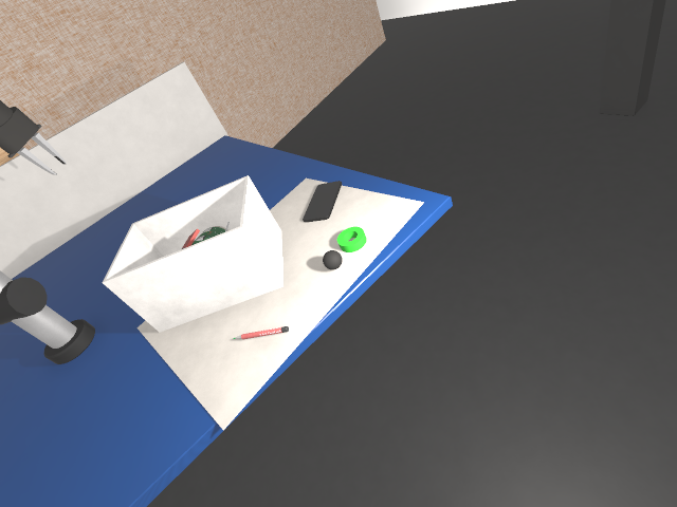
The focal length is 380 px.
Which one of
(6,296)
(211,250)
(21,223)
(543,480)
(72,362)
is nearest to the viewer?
(211,250)

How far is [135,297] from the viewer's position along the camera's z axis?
2.469 ft

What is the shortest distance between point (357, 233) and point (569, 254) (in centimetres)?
131.8

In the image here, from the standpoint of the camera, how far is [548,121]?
243.4 cm

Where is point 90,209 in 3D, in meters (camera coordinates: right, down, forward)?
(-0.942, -0.167, 1.425)

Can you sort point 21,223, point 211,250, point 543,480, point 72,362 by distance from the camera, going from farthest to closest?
point 21,223 > point 543,480 > point 72,362 > point 211,250

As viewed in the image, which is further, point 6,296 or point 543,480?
point 543,480

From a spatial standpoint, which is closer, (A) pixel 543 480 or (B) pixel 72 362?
(B) pixel 72 362

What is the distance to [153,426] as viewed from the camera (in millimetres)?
651

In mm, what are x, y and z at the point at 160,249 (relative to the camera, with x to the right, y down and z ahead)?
(-438, -9, 921)

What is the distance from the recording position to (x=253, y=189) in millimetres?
832

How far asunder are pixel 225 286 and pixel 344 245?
0.257 metres

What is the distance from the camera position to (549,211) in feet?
6.201

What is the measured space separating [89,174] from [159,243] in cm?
73.1

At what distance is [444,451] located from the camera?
1290mm

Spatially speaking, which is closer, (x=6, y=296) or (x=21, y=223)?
(x=6, y=296)

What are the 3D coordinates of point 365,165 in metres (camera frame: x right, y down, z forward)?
(0.206, -0.675, 2.868)

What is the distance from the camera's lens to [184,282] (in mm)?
745

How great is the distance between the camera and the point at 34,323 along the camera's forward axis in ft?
2.663

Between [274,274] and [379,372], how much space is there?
99.5cm

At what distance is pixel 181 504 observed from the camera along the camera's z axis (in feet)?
4.873

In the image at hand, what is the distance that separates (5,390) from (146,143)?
95.7 centimetres

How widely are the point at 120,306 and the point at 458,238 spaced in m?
1.586
